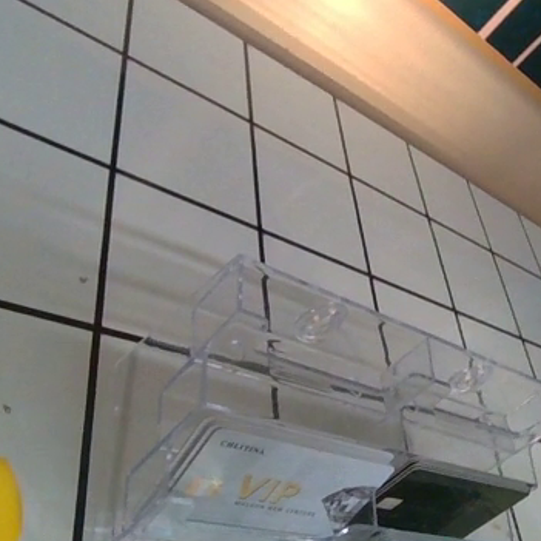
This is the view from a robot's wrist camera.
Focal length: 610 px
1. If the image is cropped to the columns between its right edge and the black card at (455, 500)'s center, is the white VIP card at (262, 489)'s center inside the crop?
No
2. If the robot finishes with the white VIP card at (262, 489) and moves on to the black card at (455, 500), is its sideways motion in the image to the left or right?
Right
